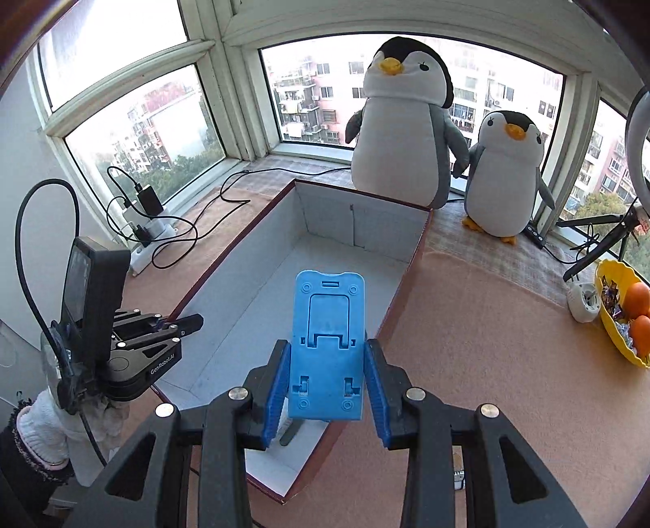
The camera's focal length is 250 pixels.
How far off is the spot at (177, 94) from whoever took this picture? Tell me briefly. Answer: I'd say 39.5 centimetres.
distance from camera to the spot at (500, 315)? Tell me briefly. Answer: Around 27.7 centimetres.
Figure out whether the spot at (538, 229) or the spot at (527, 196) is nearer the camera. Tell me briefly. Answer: The spot at (527, 196), by the look of it.
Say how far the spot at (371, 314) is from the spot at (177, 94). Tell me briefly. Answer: approx 64.9 centimetres
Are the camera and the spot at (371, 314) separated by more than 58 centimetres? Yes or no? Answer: No
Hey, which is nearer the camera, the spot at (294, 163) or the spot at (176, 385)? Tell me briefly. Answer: the spot at (176, 385)
